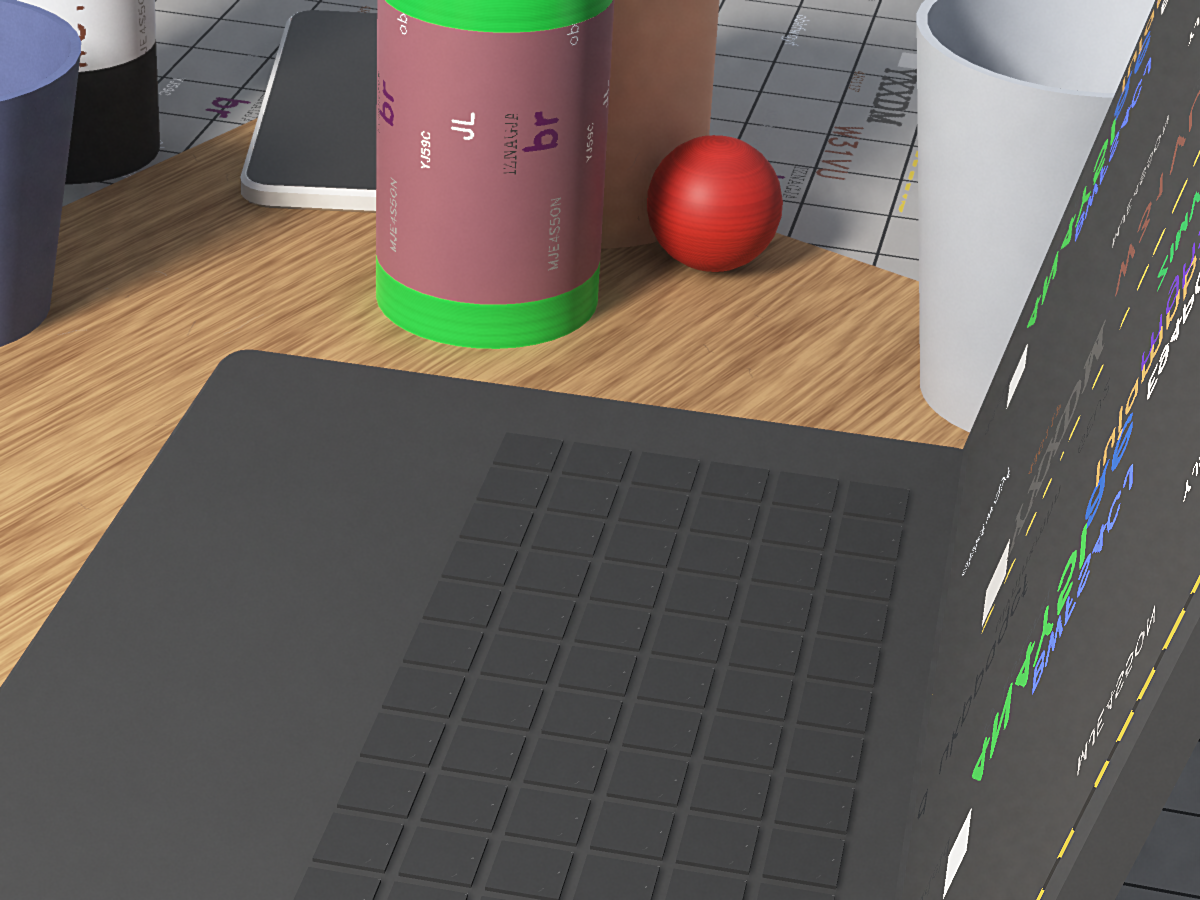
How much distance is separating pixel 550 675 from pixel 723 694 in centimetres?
4.2

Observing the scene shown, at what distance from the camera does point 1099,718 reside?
1.364 feet

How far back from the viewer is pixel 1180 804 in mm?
623

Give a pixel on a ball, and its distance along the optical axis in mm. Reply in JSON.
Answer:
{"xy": [714, 203], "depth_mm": 818}

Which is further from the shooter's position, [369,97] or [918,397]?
[369,97]

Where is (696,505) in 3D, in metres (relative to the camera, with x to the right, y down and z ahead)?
(0.026, 0.015, 0.701)

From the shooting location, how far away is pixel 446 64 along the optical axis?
75.0 centimetres

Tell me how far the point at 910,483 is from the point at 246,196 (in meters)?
0.269

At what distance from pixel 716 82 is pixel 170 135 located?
0.671 feet

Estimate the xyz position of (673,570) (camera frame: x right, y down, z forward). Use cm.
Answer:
(1.9, 3.1, 67.4)

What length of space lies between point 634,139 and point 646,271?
4.2cm

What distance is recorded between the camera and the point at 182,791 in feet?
1.927

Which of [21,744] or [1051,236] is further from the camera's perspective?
[1051,236]

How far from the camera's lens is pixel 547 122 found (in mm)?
761

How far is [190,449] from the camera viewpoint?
2.340 ft

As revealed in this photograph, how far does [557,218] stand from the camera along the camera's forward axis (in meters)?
0.780

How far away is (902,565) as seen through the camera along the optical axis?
2.234 ft

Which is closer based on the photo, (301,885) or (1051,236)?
(301,885)
